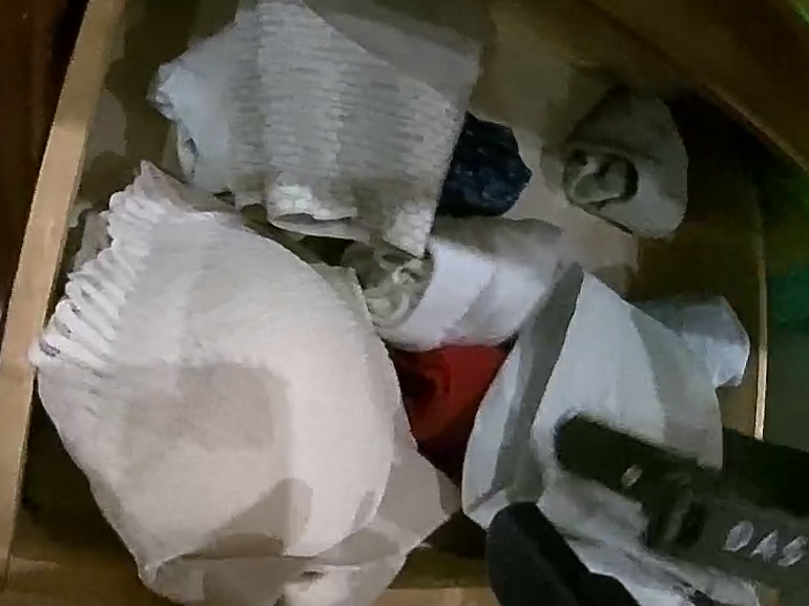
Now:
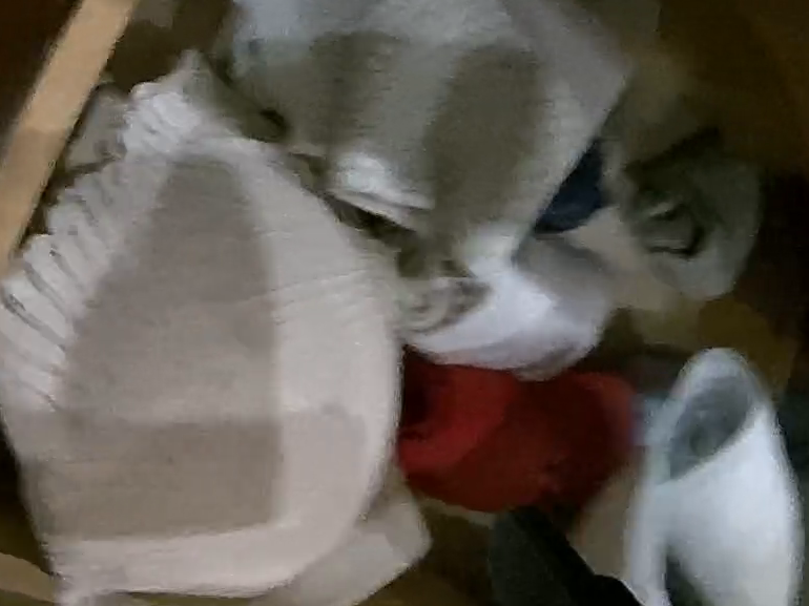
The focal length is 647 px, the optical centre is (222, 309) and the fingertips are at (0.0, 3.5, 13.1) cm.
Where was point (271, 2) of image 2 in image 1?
[192, 106]
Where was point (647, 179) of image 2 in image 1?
[571, 150]
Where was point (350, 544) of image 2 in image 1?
[384, 507]
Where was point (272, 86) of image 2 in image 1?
[212, 169]
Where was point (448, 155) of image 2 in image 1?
[353, 168]
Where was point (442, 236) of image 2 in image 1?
[375, 234]
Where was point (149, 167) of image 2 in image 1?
[132, 246]
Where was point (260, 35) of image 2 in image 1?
[191, 133]
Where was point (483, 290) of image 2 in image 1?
[427, 268]
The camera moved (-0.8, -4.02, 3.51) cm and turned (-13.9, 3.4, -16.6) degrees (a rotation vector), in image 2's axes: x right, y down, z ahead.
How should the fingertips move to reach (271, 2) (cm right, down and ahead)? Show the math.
In image 1: (192, 106)
Lens distortion: too large to triangulate
Estimated depth ~ 15.9 cm
Right of the camera ~ 1.3 cm
Down from the camera ~ -8.2 cm
From the fingertips = (right, down, depth) - fingertips = (1.3, -8.2, 15.9) - (0.0, 3.5, 13.1) = (1.3, -11.7, 2.8) cm
If I closed now, would that point be between the fingertips? no
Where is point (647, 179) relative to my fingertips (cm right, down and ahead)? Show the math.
In image 1: (571, 150)
Lens distortion: too large to triangulate
Estimated depth ~ 26.1 cm
Right of the camera ~ 20.7 cm
Down from the camera ~ -6.4 cm
From the fingertips = (right, down, depth) - fingertips = (20.7, -6.4, 26.1) - (0.0, 3.5, 13.1) = (20.7, -9.9, 13.0) cm
If I closed now, would that point be between the fingertips? no
